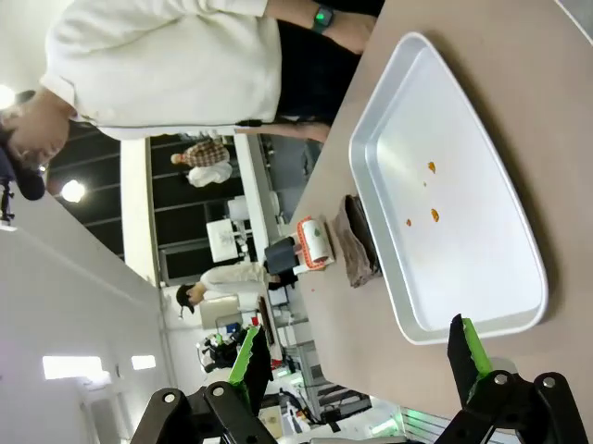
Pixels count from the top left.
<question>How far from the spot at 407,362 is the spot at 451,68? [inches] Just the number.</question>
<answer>18</answer>
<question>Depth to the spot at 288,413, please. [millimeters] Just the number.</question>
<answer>2886</answer>
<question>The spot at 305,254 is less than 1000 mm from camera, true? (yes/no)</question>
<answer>Yes</answer>
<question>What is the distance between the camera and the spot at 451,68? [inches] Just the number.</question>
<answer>13</answer>
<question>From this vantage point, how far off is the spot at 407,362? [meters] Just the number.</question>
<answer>0.54</answer>
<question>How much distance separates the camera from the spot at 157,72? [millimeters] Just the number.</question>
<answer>569</answer>
